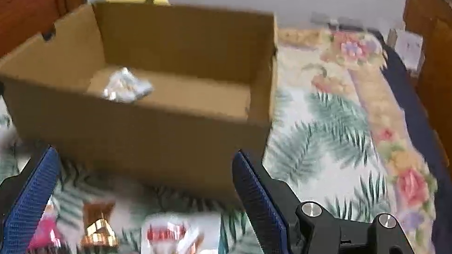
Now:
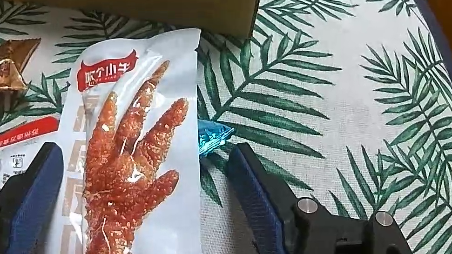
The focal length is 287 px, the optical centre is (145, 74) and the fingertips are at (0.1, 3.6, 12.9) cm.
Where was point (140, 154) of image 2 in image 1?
out of view
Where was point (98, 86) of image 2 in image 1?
[163, 242]
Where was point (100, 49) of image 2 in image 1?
[162, 220]
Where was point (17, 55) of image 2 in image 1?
[105, 217]
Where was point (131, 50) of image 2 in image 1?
[181, 223]
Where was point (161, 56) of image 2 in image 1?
[199, 229]
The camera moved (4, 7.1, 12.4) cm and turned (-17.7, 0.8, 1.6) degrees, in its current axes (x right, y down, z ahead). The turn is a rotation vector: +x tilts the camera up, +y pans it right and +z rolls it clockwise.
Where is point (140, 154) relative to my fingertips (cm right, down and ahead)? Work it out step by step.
Same point in image 1: out of view, so can't triangulate
Depth ≈ 10.8 cm
Right of the camera = (x - centre x) × depth / focal length = (140 - 145) × 10.8 / 287 = -0.2 cm
Down from the camera = (y - centre y) × depth / focal length = (154 - 74) × 10.8 / 287 = 3.0 cm
Offset = (right, down, depth) - fingertips = (-0.2, 3.0, 10.8) - (0.1, 3.6, 12.9) = (-0.3, -0.6, -2.1) cm
If I closed now, would that point be between the fingertips? maybe
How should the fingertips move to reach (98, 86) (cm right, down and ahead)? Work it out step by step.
Same point in image 1: (163, 242)
Lens distortion: too large to triangulate
Depth ≈ 14.0 cm
Right of the camera = (x - centre x) × depth / focal length = (98 - 145) × 14.0 / 287 = -2.3 cm
Down from the camera = (y - centre y) × depth / focal length = (86 - 74) × 14.0 / 287 = 0.6 cm
Offset = (right, down, depth) - fingertips = (-2.3, 0.6, 14.0) - (0.1, 3.6, 12.9) = (-2.4, -3.0, 1.1) cm
If I closed now, would that point be between the fingertips? no
